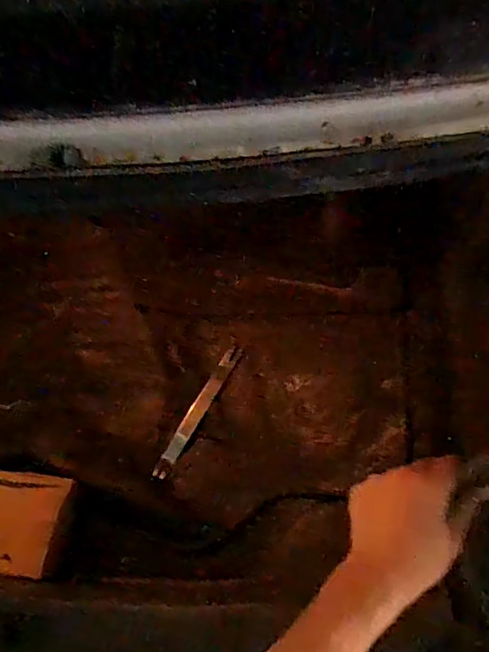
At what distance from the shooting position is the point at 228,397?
31.13 inches

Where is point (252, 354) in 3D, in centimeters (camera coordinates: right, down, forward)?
(1.2, 4.5, 80.9)

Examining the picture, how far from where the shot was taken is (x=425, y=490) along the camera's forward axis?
0.38 meters

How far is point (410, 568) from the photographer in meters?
0.37

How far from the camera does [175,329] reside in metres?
0.80

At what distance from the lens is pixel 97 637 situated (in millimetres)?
560

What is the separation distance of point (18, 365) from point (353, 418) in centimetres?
48.8

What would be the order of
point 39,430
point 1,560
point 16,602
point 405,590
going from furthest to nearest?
point 39,430 → point 1,560 → point 16,602 → point 405,590

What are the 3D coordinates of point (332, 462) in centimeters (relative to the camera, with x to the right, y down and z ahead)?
(13.0, 20.1, 76.2)

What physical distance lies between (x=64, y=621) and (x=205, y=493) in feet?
0.81

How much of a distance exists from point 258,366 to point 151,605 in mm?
358

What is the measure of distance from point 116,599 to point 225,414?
0.29 m

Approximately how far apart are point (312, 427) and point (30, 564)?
43.2 cm

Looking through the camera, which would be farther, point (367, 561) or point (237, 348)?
point (237, 348)

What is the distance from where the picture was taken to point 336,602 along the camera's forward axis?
1.223ft

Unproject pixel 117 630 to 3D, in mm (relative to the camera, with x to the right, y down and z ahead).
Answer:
(-140, 335, 568)

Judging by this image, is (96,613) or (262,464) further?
(262,464)

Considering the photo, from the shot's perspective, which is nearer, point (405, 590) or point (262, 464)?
point (405, 590)

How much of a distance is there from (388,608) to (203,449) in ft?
1.43

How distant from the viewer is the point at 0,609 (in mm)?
544

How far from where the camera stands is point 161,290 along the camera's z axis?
804 millimetres

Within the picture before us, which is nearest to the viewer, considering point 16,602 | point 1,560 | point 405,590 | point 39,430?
point 405,590

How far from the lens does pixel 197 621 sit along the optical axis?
0.60m
